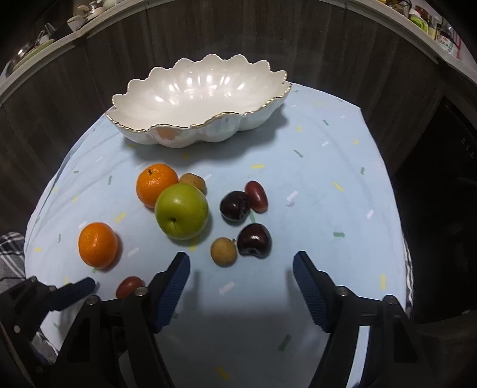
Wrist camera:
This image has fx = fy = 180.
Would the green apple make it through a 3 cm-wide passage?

No

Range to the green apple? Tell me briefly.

The scene depth at the green apple is 13.6 cm.

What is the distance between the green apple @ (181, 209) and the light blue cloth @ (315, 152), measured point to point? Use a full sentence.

A straight line from the green apple @ (181, 209) to the light blue cloth @ (315, 152) would be 18.5 cm long.

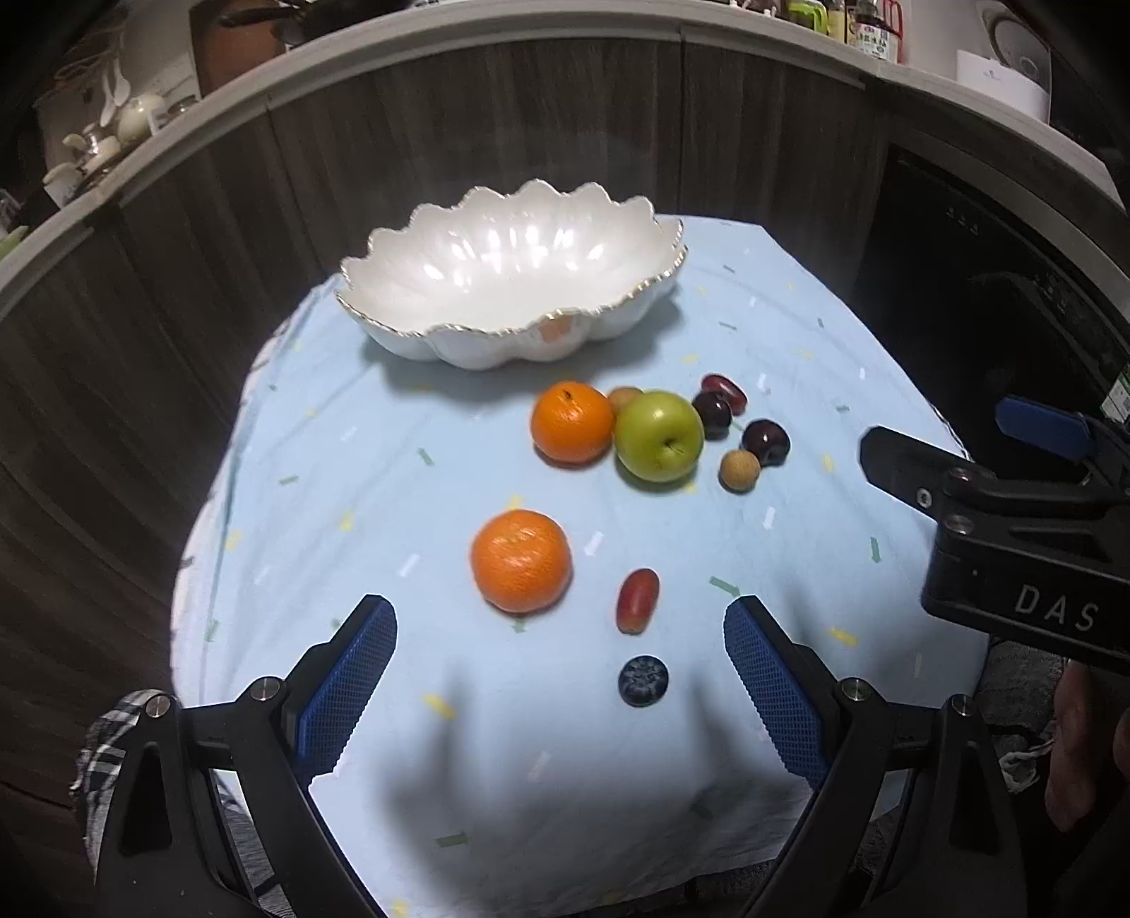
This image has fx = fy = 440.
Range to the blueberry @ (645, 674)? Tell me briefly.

The scene depth at the blueberry @ (645, 674) is 16.4 cm.

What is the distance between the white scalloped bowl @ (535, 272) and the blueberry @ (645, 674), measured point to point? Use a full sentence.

A straight line from the white scalloped bowl @ (535, 272) to the blueberry @ (645, 674) would be 36.1 cm long.

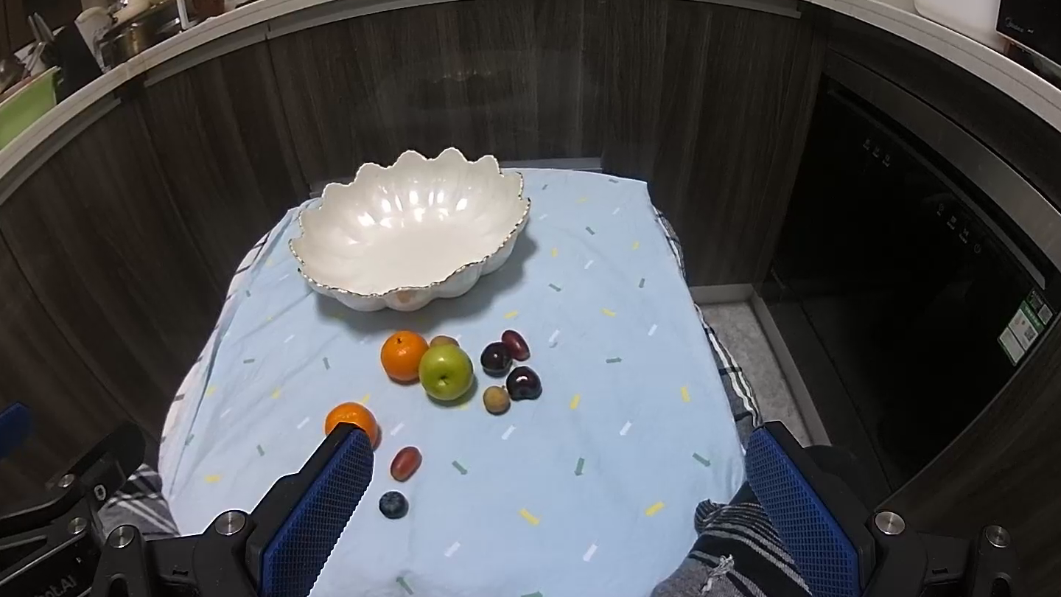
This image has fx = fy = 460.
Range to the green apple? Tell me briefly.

The scene depth at the green apple is 36.3 cm.

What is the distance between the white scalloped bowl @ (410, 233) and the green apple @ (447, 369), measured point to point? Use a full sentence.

A straight line from the white scalloped bowl @ (410, 233) to the green apple @ (447, 369) would be 26.4 cm long.

